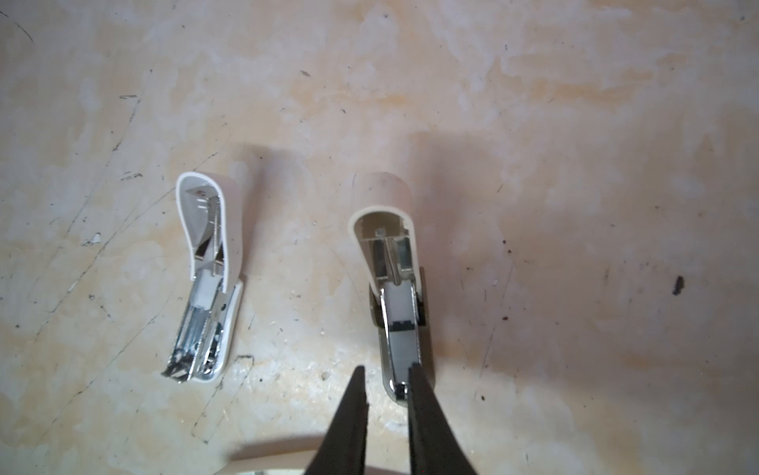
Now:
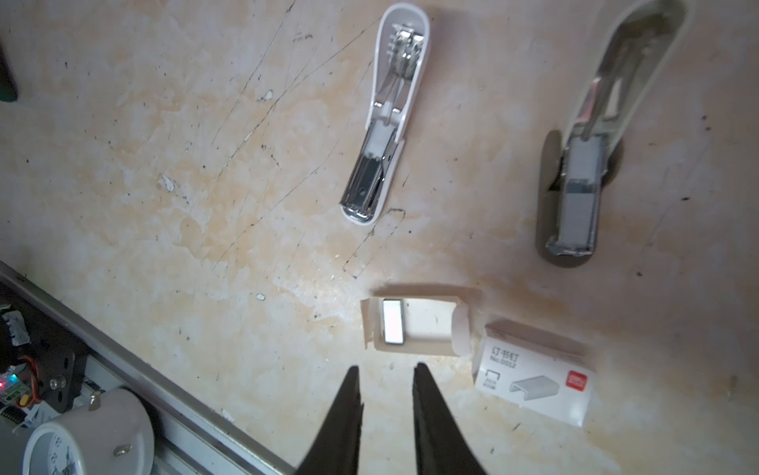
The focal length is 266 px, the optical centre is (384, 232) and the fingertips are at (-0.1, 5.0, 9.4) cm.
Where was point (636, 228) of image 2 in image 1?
[471, 351]
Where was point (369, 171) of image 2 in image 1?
[199, 325]
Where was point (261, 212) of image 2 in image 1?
[91, 375]
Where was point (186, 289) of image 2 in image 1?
out of view
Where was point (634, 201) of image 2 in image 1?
[464, 324]
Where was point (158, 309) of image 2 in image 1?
out of view
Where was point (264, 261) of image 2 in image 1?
[96, 438]
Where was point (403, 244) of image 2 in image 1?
[255, 395]
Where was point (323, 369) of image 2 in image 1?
out of view
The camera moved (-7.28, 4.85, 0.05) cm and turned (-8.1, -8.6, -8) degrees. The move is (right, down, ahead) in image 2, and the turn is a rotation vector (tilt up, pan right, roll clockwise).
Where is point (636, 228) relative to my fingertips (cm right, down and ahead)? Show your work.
In image 1: (471, 351)
Lens distortion: small
Without the rotation = (471, 351) rotated by (8.1, 8.6, 8) degrees = (496, 327)
Shift in x = 496 - 636 = -140 px
Pixels from centre = 496 - 384 = 112 px
Depth = (focal length * move right - pixels from centre * move ahead) / shift = (266 * (-7.28) - 112 * 0.05) / (-140) = (-1936.48 - 5.6) / (-140) = -1942.08 / (-140) = 13.9 cm
Right of the camera = (x - centre x) * depth / focal length = (636 - 384) * 13.9 / 266 = 13.2 cm
Down from the camera = (y - centre y) * depth / focal length = (228 - 232) * 13.9 / 266 = -0.2 cm
From the fingertips = (right, down, depth) - fingertips = (13.2, -0.2, 13.9) - (-0.1, 5.0, 9.4) = (13.3, -5.2, 4.5) cm
Between the fingers? no
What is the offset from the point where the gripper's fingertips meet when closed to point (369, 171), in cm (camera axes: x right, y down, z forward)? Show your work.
In image 1: (199, 325)
Lens distortion: small
Without the rotation = (199, 325) rotated by (8.1, 8.6, 8) degrees = (250, 258)
Shift in x = 250 - 369 = -119 px
Pixels from centre = 250 - 384 = -134 px
Depth = (focal length * move right - pixels from centre * move ahead) / shift = (266 * (-7.28) - (-134) * 0.05) / (-119) = (-1936.48 - (-6.7)) / (-119) = -1929.78 / (-119) = 16.2 cm
Right of the camera: about -0.9 cm
Down from the camera: about -3.5 cm
From the fingertips = (right, down, depth) - fingertips = (-0.9, -3.5, 16.2) - (-0.1, 5.0, 9.4) = (-0.8, -8.5, 6.8) cm
Between the fingers? no
